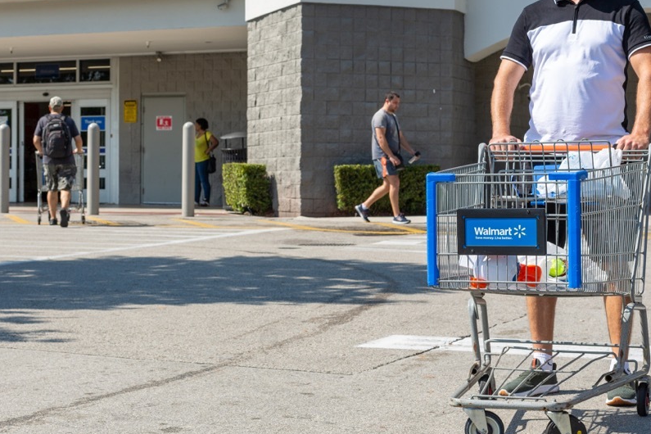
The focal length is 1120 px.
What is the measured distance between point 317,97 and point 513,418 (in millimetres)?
14426

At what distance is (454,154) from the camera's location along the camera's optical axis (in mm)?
19987

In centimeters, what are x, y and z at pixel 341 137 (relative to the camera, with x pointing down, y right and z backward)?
(-138, 28, -1933)

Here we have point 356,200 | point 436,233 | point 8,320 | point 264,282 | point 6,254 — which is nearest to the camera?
point 436,233

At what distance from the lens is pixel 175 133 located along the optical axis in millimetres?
25606

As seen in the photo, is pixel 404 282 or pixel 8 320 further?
pixel 404 282

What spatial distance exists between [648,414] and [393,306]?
3743 millimetres

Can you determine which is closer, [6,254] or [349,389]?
[349,389]

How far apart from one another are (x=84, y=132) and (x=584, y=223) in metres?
22.9

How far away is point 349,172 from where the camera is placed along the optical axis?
1889cm

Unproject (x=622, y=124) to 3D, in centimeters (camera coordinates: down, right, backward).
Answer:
(-43, 139, -526)

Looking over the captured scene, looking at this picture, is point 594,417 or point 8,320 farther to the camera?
point 8,320

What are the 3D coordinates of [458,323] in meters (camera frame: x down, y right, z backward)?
(0.74, 0.92, -7.82)

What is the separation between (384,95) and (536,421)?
1464 centimetres

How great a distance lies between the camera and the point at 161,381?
19.4 ft

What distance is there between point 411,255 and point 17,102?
17.1 metres

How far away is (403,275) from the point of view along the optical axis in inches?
422

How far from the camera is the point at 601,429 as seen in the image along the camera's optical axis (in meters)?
4.86

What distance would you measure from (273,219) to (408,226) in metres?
3.03

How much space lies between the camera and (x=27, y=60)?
26812mm

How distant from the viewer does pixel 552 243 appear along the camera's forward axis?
4.54 m

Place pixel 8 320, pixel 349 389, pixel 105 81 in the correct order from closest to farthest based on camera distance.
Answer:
pixel 349 389 → pixel 8 320 → pixel 105 81

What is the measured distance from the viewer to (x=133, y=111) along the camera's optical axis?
25.8 metres
